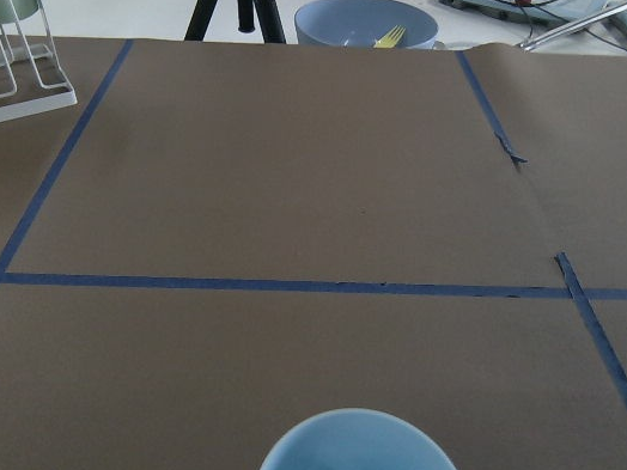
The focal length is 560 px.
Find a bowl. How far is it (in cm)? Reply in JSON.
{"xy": [336, 22], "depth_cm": 81.9}
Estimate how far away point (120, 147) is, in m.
0.50
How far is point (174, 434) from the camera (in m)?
0.30
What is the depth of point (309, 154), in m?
0.50
